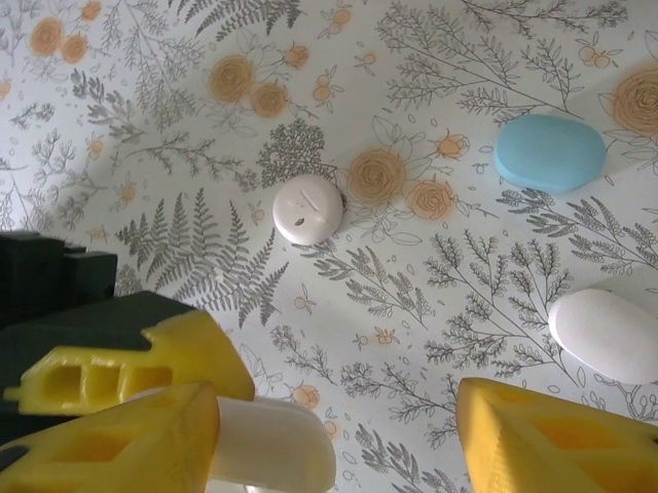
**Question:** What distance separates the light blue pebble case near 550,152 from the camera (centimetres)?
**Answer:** I'd say 22.9 centimetres.

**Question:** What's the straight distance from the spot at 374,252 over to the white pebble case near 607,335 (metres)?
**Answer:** The distance is about 0.141 metres.

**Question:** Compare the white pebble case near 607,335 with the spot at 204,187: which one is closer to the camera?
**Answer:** The white pebble case near 607,335.

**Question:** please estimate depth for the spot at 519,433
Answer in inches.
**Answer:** It's about 2.6 inches away.

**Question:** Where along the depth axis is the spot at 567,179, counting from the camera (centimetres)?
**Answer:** Roughly 22.6 centimetres from the viewpoint.

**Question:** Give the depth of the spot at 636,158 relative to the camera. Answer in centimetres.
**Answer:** Roughly 24.0 centimetres.

